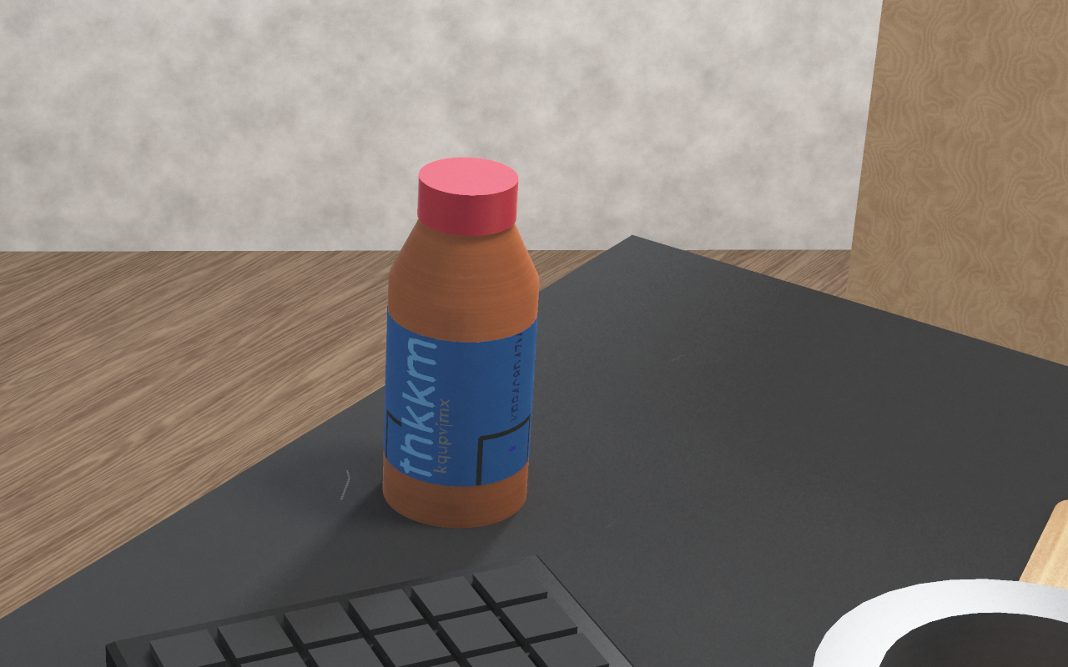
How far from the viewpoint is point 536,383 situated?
0.795 m

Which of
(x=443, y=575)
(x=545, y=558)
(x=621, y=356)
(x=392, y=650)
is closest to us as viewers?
(x=392, y=650)

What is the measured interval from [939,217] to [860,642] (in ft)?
1.930

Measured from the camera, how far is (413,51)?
115.38 inches

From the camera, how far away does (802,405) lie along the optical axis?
31.13 inches

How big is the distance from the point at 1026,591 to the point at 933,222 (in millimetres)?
555

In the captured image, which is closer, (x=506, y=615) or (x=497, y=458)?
(x=506, y=615)

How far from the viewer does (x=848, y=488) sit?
2.428 ft

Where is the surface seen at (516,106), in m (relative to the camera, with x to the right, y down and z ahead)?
(-0.023, -0.300, 2.983)

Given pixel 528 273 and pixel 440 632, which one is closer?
pixel 440 632

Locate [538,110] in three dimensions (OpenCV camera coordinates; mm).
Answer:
(6, -295, 2989)

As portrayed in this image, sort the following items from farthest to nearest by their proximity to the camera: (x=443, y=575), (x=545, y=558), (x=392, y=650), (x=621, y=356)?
(x=621, y=356) → (x=545, y=558) → (x=443, y=575) → (x=392, y=650)

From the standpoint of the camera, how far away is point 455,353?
0.677 m

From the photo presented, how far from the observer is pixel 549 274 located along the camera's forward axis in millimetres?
3010

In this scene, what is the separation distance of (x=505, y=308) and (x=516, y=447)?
5.1 centimetres

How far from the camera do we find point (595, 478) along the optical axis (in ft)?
2.416

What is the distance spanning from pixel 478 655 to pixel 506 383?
0.104 m

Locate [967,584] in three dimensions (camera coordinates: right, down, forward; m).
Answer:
(0.114, 0.066, 0.595)

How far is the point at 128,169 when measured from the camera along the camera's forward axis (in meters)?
2.954

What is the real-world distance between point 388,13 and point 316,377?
1.668ft

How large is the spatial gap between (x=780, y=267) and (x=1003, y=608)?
8.206ft

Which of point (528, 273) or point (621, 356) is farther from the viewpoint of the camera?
point (621, 356)

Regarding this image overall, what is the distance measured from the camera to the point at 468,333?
2.212ft
